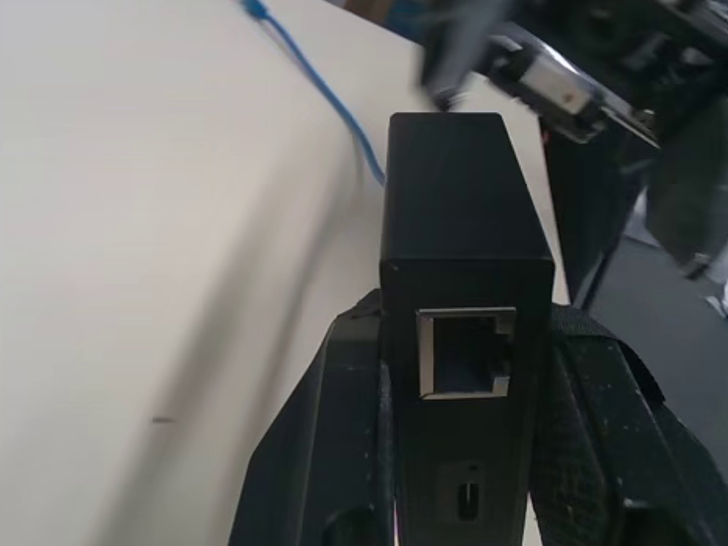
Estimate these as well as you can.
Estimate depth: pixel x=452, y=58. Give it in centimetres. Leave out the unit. 13.1
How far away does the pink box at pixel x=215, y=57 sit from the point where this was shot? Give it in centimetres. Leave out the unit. No pink box in this image.
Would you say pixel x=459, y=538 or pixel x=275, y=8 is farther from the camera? pixel x=275, y=8
